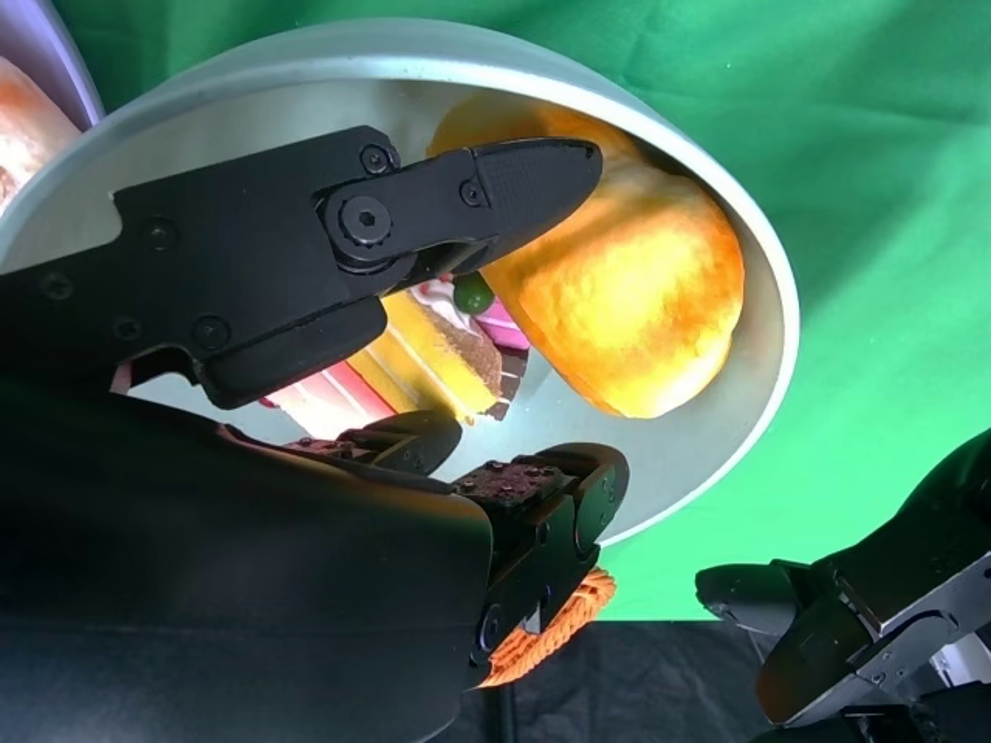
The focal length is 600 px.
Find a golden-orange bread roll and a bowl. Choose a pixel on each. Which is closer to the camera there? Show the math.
Golden-orange bread roll: pixel (627, 294), depth ~ 12.8 cm
Bowl: pixel (390, 76), depth ~ 9.3 cm
Comparison: 9.3 < 12.8
Answer: bowl
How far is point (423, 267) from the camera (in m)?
0.094
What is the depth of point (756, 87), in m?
0.195
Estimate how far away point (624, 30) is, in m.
0.179
